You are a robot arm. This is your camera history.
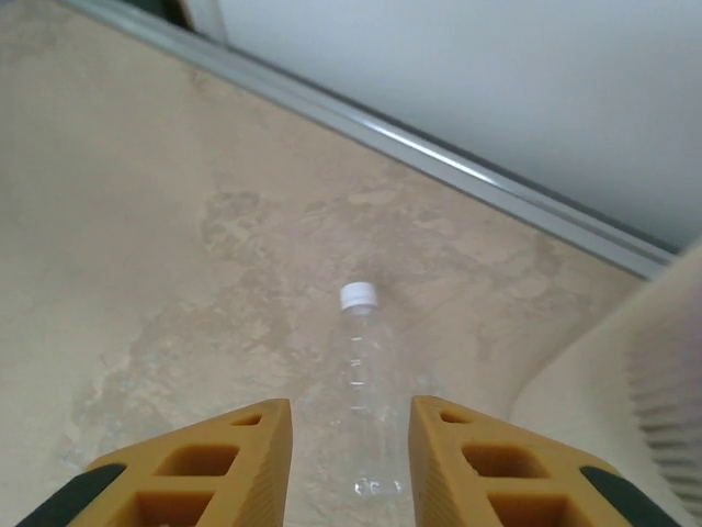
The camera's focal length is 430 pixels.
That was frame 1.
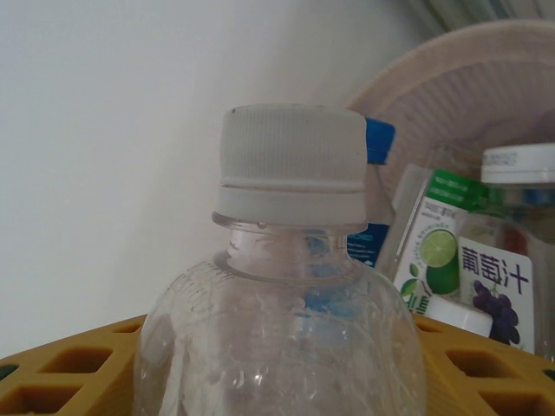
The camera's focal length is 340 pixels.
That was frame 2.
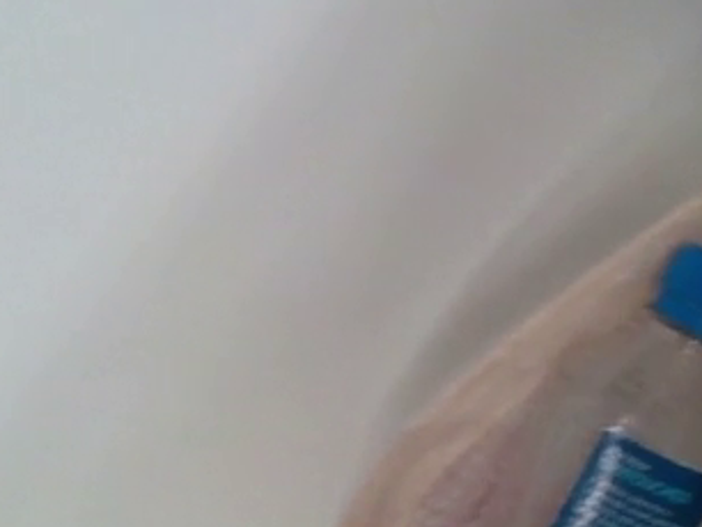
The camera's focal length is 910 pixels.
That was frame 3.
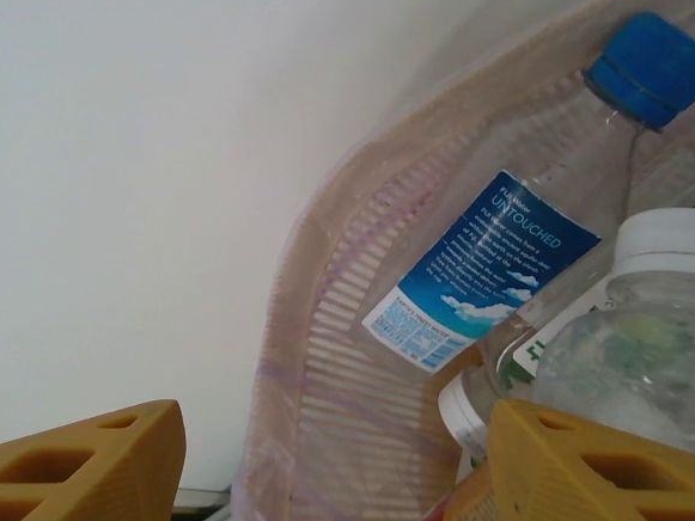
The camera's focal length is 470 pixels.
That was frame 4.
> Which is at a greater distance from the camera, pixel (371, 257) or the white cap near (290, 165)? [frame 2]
pixel (371, 257)
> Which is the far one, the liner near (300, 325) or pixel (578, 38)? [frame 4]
liner near (300, 325)
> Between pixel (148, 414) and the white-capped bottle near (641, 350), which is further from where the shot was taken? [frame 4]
white-capped bottle near (641, 350)
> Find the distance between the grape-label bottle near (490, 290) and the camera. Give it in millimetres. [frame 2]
170
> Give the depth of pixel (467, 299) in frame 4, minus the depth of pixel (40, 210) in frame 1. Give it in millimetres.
-273
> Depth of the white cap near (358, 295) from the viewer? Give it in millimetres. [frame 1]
359
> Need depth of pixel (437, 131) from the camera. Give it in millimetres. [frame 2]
212
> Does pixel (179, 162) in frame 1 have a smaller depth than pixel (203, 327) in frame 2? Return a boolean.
false
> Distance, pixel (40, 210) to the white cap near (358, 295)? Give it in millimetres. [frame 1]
352
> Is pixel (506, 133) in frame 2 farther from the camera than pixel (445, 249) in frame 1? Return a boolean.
false
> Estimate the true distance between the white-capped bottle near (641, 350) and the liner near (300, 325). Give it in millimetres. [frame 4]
140
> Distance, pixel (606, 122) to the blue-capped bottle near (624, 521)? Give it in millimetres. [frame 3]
239
